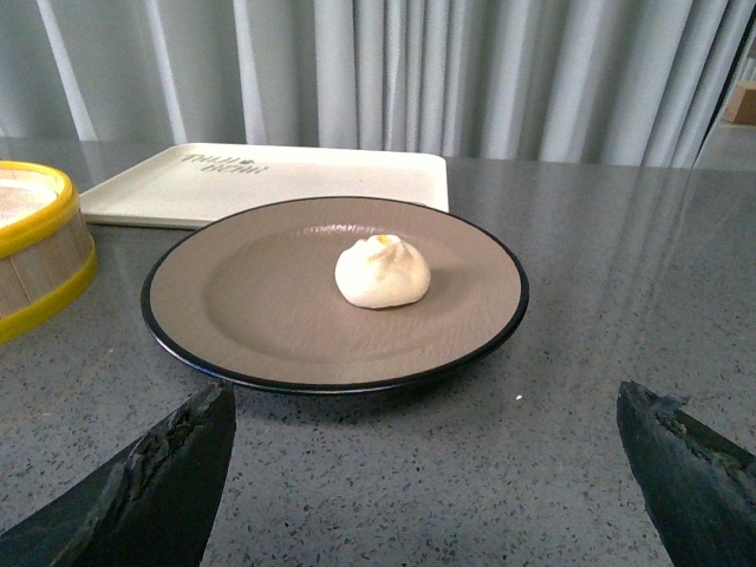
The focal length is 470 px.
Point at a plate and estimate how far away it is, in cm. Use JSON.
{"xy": [242, 300], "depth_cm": 29.3}
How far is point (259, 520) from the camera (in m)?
0.194
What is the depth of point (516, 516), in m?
0.197
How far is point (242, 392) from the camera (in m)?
0.258
